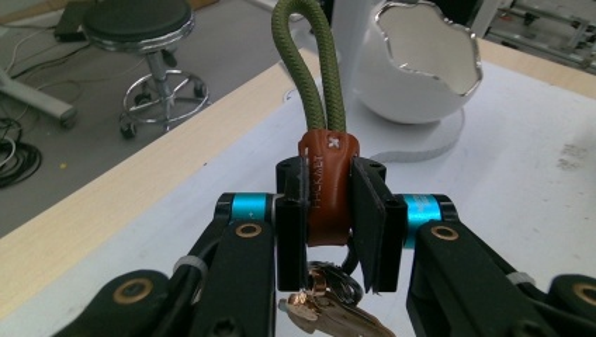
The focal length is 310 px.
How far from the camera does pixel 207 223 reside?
10.06 inches

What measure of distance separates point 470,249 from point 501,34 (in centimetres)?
218.4

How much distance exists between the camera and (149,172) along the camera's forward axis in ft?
1.016

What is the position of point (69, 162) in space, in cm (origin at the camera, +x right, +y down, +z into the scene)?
(-82.2, -2.3, 108.8)

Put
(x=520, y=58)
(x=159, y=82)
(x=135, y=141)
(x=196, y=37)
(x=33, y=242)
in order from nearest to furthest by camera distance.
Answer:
(x=33, y=242) < (x=520, y=58) < (x=159, y=82) < (x=135, y=141) < (x=196, y=37)

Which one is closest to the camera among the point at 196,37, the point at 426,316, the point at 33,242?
the point at 426,316

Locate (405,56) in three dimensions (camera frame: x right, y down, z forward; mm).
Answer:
(119, -124, 338)

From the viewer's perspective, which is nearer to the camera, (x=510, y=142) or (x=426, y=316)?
(x=426, y=316)

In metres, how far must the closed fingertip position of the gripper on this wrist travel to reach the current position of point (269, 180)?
0.178

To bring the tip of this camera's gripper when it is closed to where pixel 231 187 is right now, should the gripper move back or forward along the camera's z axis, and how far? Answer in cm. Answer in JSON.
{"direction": "forward", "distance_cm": 16.7}

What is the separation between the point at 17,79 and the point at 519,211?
6.225 feet

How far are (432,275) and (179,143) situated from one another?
1.056 feet

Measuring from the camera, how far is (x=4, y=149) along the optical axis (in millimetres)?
1082

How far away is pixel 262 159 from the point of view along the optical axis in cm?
30.4

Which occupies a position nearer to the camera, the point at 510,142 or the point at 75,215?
the point at 75,215

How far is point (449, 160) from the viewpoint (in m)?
0.316

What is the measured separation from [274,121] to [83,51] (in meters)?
1.706

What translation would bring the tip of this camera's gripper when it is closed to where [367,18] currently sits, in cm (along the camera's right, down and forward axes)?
(3.7, -10.8, 9.1)

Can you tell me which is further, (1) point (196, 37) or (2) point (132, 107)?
(1) point (196, 37)

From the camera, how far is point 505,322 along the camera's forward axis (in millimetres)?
46

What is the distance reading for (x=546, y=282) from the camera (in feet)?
0.775

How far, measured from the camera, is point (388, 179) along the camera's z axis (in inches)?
11.67

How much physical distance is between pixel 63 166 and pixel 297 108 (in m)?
1.100

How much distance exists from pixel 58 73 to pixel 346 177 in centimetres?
180.2

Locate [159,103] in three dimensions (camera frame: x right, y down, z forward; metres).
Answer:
(-0.529, -0.250, 1.160)

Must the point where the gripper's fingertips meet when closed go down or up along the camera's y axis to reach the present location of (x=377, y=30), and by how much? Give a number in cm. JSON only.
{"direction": "up", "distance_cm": 12.7}

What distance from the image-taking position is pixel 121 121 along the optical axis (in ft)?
3.761
